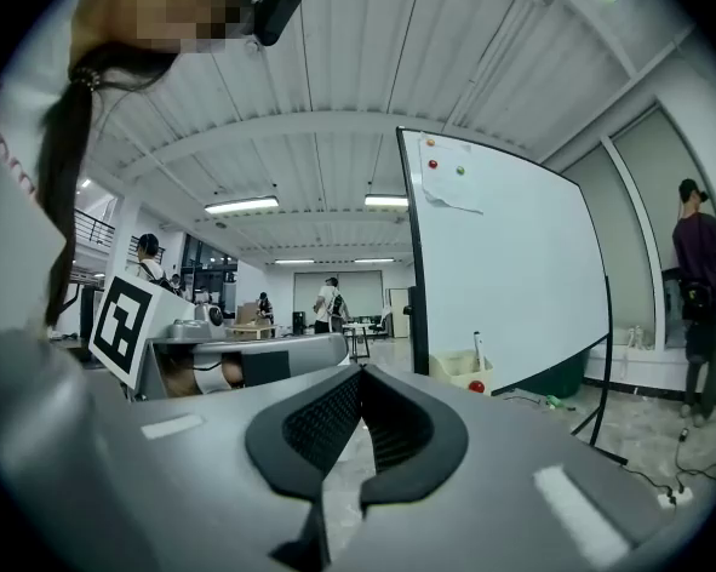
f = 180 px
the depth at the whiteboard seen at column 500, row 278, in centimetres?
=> 41.1 centimetres
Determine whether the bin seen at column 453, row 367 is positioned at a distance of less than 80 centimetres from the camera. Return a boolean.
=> true
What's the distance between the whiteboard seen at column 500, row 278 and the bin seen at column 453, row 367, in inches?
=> 10.7 inches
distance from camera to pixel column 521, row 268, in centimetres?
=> 41.8 centimetres
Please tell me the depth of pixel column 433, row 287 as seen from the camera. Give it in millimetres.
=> 399 millimetres
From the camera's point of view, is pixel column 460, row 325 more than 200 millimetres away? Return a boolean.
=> true
